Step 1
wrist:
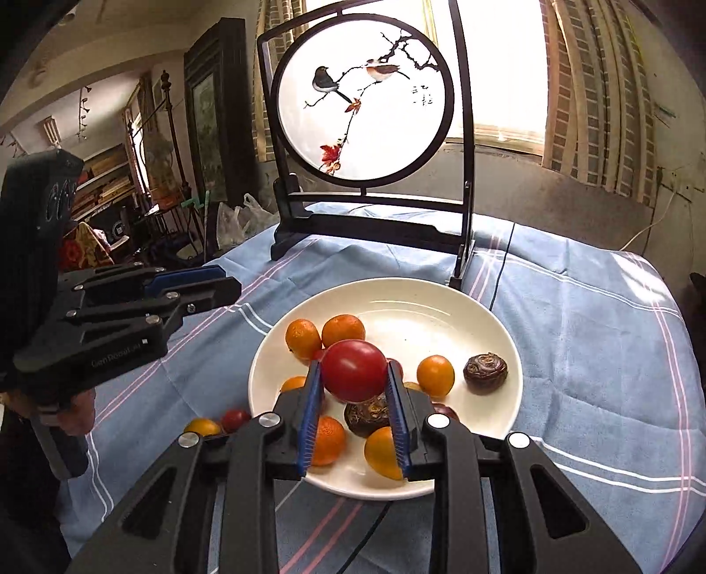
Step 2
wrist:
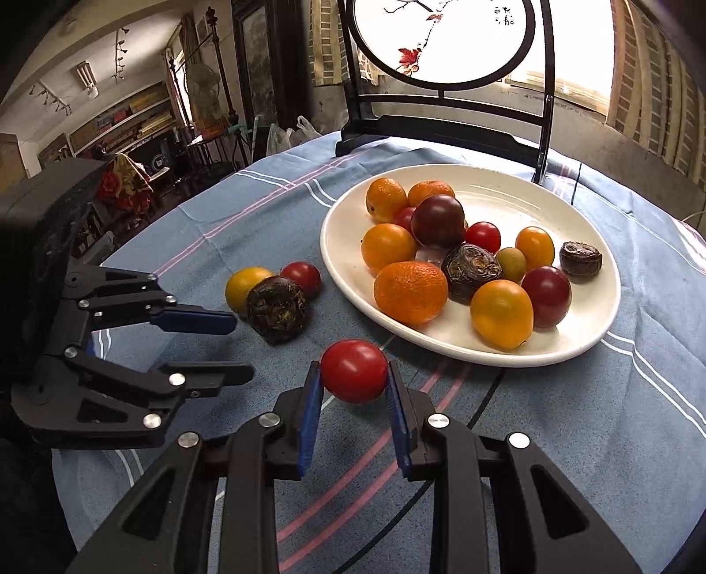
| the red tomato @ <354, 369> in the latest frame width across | 2.9 centimetres |
